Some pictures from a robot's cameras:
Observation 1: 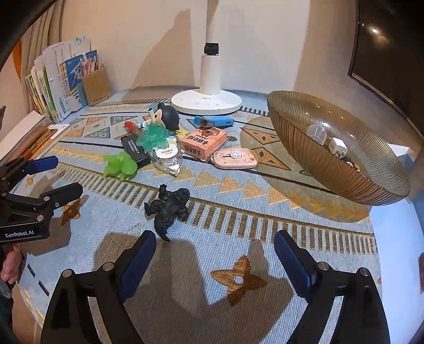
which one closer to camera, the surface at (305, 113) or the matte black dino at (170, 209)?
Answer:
The matte black dino at (170, 209)
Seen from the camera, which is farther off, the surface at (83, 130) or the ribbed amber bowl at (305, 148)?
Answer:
The surface at (83, 130)
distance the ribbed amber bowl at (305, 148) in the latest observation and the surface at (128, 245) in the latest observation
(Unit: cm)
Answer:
18.8 cm
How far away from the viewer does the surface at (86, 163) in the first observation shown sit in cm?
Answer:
19.5 cm
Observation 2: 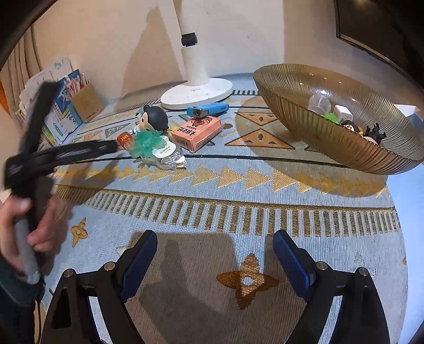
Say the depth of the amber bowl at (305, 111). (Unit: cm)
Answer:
10.1 cm
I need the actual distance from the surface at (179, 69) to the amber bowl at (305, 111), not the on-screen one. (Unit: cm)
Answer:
39.4 cm
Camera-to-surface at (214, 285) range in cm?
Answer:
10.5 cm
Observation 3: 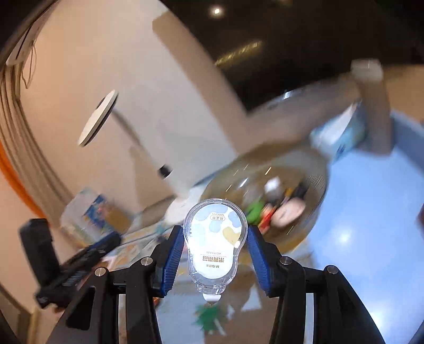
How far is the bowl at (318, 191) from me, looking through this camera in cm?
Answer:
26.8 cm
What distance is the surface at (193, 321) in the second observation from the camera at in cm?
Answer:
8.9 cm
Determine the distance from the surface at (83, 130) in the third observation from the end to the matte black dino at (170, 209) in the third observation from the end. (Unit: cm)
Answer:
33.0 cm
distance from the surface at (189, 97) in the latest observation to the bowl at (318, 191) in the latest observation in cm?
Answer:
40.4 cm
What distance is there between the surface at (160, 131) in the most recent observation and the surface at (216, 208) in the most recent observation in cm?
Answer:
43.9 cm
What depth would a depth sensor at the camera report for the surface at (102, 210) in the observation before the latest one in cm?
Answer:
16.2 cm
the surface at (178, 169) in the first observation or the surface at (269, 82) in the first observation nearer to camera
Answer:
The surface at (178, 169) in the first observation
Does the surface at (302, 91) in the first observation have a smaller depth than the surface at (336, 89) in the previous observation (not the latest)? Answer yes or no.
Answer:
No
